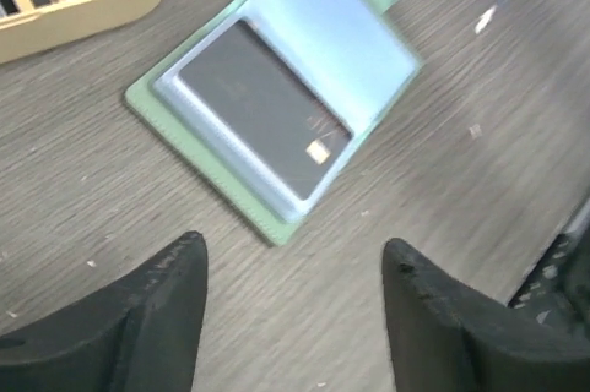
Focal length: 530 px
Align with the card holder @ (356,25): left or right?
right
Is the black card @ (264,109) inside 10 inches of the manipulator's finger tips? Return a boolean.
true
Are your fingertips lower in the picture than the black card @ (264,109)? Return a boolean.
true
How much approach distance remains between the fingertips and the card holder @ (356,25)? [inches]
7.5 inches
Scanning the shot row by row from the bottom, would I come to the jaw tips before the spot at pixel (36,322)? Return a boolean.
false
